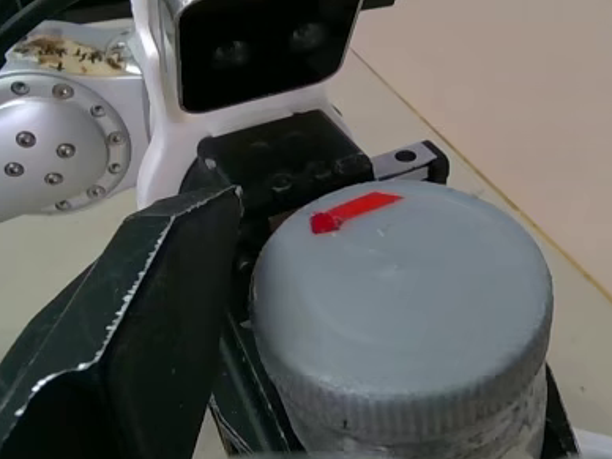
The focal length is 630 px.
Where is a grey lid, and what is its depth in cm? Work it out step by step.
Location: (403, 322)
Endpoints: (254, 327), (550, 292)
Apparent size = sqrt((550 - 254)**2 + (327 - 292)**2) = 298 px
Actual size ~ 4.6 cm
Depth = focal length * actual size / apparent size = 630 * 4.6 / 298 = 9.7 cm
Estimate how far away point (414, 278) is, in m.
0.099
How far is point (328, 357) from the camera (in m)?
0.087
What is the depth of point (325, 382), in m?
0.084
